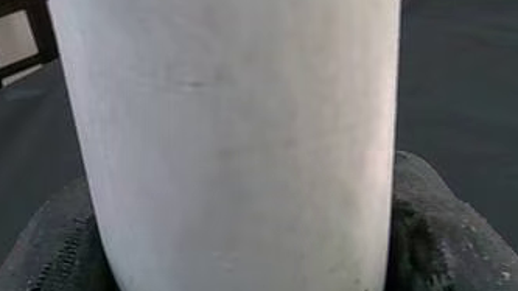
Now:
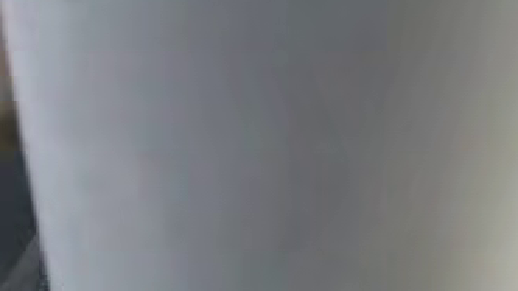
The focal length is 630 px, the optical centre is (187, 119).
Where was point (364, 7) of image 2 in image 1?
out of view
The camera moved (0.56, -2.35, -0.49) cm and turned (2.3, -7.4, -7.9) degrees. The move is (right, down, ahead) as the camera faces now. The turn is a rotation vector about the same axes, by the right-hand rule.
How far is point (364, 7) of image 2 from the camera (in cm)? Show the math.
Same point in image 1: out of view, so can't triangulate
Depth by eye ~ 4.3 cm
